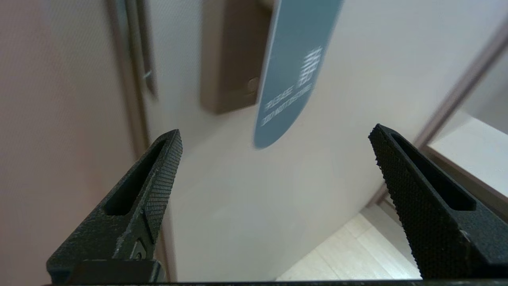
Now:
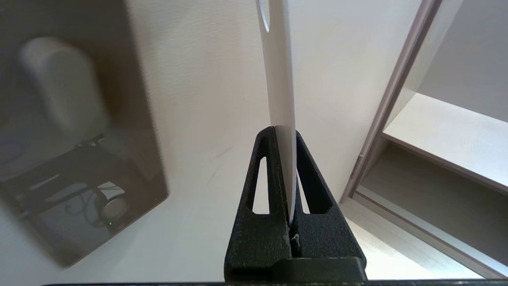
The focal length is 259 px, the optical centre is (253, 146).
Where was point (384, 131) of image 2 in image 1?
[430, 145]
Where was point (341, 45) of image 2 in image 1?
[420, 37]
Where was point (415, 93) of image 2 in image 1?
[473, 119]
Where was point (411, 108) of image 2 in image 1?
[464, 132]
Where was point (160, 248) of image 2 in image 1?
[245, 153]
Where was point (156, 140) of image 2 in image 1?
hidden
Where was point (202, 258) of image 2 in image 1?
[260, 184]
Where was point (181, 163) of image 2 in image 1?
hidden
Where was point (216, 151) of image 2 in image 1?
hidden
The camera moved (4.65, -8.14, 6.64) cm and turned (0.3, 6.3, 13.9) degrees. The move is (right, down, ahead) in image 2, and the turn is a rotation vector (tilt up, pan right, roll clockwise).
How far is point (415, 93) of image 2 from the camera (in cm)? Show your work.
Same point in image 1: (473, 119)
Lens distortion: small
Without the rotation = (473, 119) rotated by (-0.3, -6.3, -13.9) degrees = (417, 78)
Disparity in y = 78 - 93 = -15 px
Pixels from centre = 78 - 146 = -68 px
Depth = (focal length · move down - pixels from centre · move ahead) / disparity = (259 · (-8.14) - (-68) · 6.64) / (-15) = (-2108.26 - (-451.52)) / (-15) = -1656.74 / (-15) = 110.4 cm
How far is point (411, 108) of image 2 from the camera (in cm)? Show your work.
Same point in image 1: (464, 132)
Lens distortion: small
Without the rotation = (464, 132) rotated by (-0.3, -6.3, -13.9) degrees = (412, 91)
Disparity in y = 91 - 108 = -17 px
Pixels from centre = 91 - 146 = -55 px
Depth = (focal length · move down - pixels from centre · move ahead) / disparity = (259 · (-8.14) - (-55) · 6.64) / (-17) = (-2108.26 - (-365.2)) / (-17) = -1743.06 / (-17) = 102.5 cm
